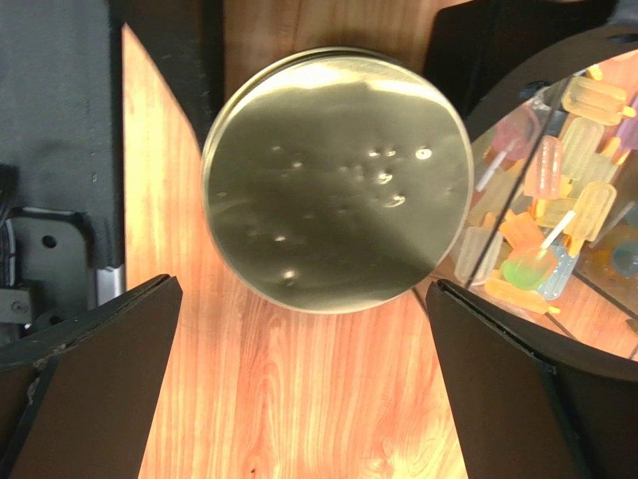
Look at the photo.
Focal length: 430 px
Give a pixel on the gold lid, and its distance along the optical axis in centimetres. -> [339, 179], 12.7 centimeters
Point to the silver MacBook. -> Silver MacBook not found.
